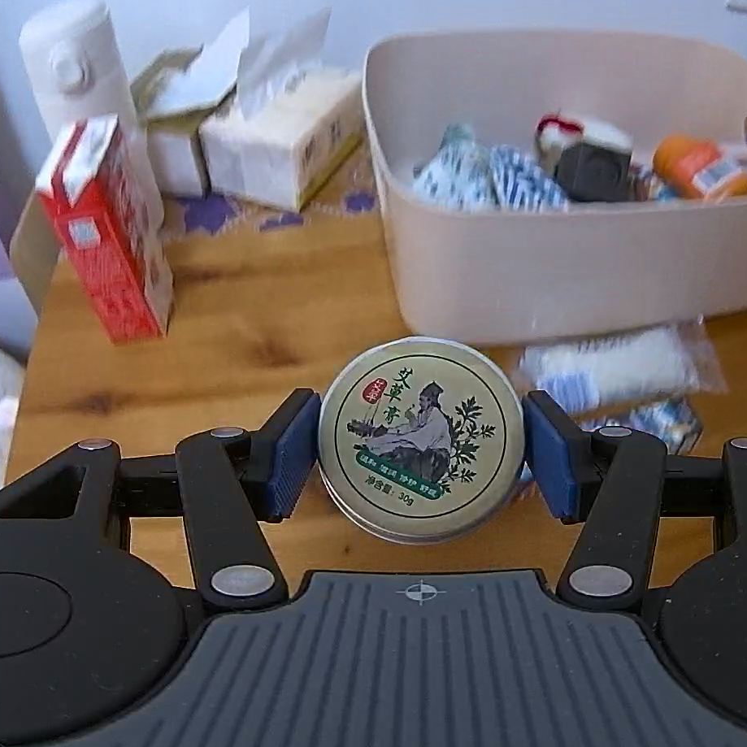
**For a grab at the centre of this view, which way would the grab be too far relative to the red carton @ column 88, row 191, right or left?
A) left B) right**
B

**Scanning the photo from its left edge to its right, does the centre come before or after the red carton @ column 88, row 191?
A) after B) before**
A

